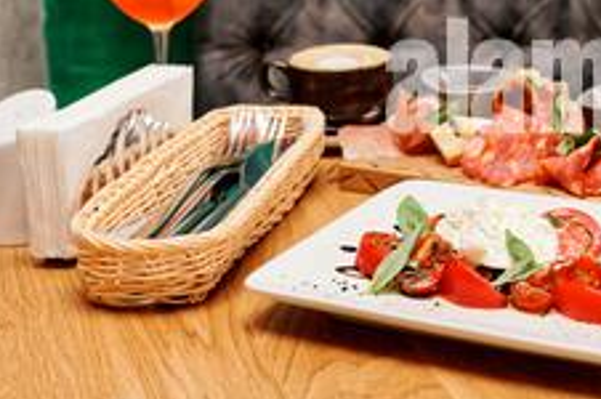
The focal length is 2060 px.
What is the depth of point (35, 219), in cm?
117.8
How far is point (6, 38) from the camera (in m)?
1.802
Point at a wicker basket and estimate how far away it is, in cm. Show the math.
Position in the image: (190, 251)
Opposite edges: (83, 283), (323, 126)
Size in the image = sqrt((323 - 83)**2 + (283 - 126)**2) = 287 px
Physical size ~ 15.8 cm
Distance = focal length * physical size / size in the image = 2060 * 15.8 / 287 = 113.4 cm
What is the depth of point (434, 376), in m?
1.054
